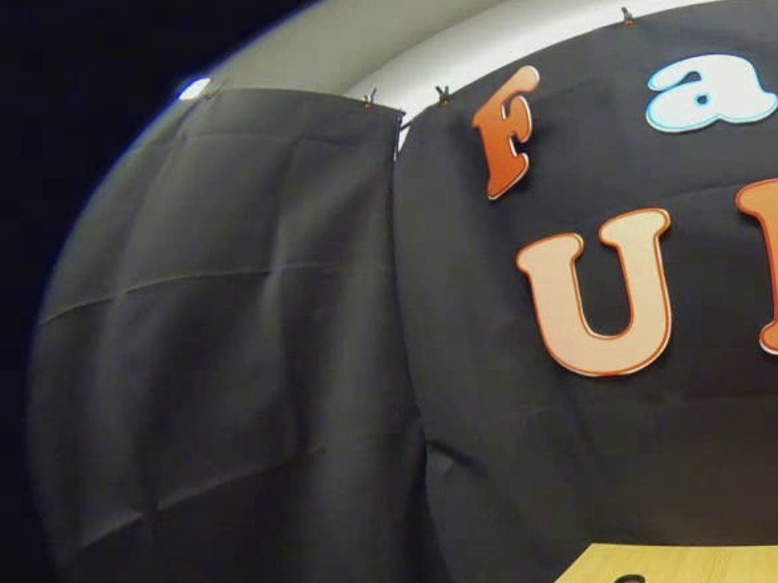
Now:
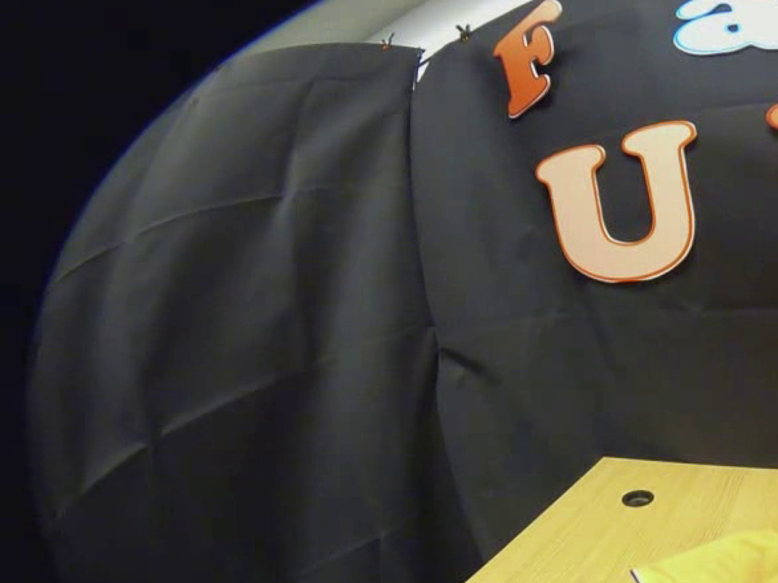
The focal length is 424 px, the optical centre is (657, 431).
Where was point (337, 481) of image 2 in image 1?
[333, 564]
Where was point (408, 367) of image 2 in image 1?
[397, 454]
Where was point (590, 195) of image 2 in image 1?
[570, 287]
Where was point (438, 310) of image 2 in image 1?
[425, 398]
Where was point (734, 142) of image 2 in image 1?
[706, 229]
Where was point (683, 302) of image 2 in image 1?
[662, 393]
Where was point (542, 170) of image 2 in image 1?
[522, 259]
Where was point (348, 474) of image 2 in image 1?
[343, 558]
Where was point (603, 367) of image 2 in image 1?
[588, 456]
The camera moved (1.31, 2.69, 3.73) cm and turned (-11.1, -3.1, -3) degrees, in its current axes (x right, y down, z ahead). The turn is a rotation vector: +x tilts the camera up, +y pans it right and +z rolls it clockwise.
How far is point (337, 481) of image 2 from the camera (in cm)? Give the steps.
Match in image 1: (333, 564)
Lens distortion: too large to triangulate
Depth ≈ 68.1 cm
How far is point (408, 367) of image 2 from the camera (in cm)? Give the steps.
Match in image 1: (397, 454)
Lens distortion: too large to triangulate
Depth ≈ 81.2 cm
